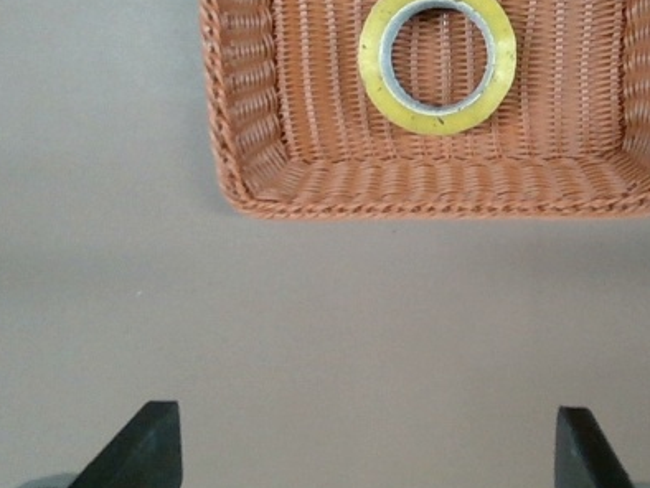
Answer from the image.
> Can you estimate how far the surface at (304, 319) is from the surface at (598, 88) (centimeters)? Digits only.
31.1
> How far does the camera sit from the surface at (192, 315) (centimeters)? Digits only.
59.5
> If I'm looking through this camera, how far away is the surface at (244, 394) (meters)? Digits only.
0.604
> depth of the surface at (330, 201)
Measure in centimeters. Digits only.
48.4
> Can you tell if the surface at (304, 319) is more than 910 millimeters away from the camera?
no
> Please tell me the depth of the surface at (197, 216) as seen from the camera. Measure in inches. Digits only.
22.4
